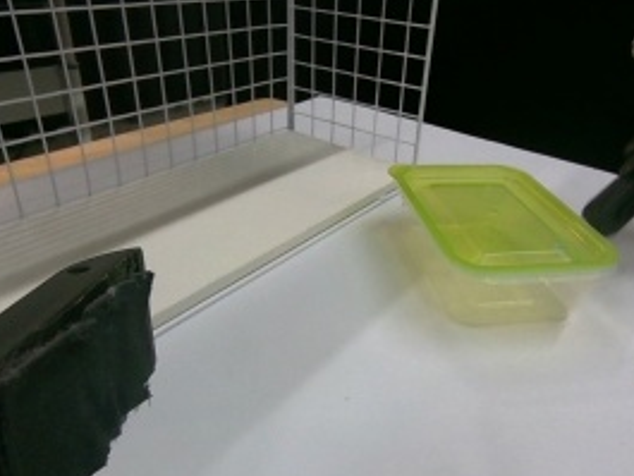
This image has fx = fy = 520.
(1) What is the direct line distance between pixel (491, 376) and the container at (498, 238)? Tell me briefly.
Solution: Around 9.6 centimetres, point to point.
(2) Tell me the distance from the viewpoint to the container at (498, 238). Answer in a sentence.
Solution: The camera is 33.0 centimetres from the container at (498, 238).
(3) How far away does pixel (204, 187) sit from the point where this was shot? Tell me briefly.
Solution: Roughly 43.3 centimetres.
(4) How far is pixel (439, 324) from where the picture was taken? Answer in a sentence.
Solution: That's 31.4 centimetres.
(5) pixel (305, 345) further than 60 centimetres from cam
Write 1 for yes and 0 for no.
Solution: 0
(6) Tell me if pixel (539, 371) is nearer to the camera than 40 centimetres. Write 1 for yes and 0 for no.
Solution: 1
